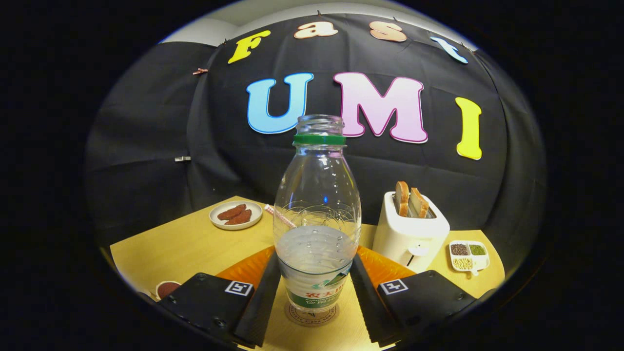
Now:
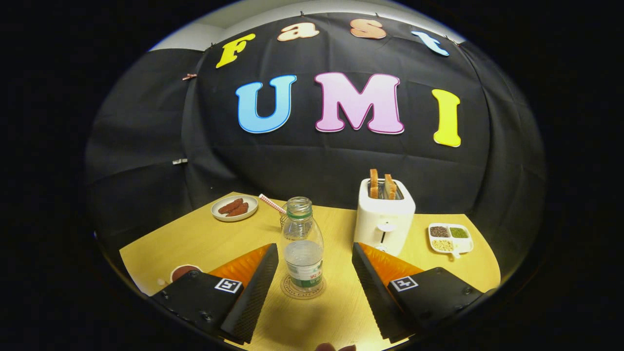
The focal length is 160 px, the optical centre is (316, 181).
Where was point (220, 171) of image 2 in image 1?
[224, 172]
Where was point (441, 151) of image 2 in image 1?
[462, 164]
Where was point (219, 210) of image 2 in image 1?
[219, 216]
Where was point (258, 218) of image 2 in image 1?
[261, 229]
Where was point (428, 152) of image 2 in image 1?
[449, 164]
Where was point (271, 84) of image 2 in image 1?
[286, 81]
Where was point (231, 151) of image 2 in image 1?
[237, 152]
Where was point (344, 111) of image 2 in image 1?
[365, 115]
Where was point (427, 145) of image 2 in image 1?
[449, 157]
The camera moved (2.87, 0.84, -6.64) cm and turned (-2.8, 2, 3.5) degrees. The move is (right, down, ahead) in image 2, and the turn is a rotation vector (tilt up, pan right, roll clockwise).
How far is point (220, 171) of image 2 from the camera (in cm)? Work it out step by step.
In image 1: (224, 172)
Lens distortion: too large to triangulate
Depth by eye ≈ 84.9 cm
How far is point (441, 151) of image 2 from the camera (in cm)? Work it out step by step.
In image 1: (462, 164)
Lens distortion: too large to triangulate
Depth by eye ≈ 49.3 cm
